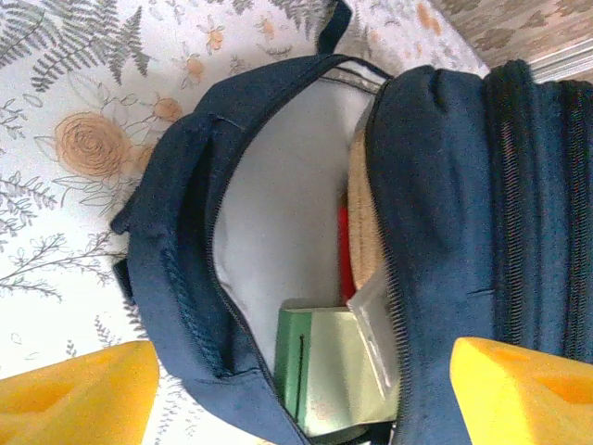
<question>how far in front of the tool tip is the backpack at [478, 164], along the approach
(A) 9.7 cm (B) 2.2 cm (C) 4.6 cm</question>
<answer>A</answer>
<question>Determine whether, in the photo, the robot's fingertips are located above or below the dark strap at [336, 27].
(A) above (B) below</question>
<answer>B</answer>
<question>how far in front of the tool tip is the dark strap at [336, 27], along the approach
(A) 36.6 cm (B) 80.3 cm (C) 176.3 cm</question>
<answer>A</answer>
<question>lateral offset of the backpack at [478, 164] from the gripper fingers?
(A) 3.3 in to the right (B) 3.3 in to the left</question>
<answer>A</answer>
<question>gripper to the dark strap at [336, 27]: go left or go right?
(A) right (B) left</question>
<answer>A</answer>
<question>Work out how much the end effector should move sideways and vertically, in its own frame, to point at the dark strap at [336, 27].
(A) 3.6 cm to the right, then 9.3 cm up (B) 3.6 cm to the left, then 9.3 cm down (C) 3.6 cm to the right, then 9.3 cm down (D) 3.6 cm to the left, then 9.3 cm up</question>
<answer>A</answer>
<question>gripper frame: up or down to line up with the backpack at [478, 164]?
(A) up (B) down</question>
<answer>A</answer>
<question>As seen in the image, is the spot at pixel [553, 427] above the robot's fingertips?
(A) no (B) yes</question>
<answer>A</answer>
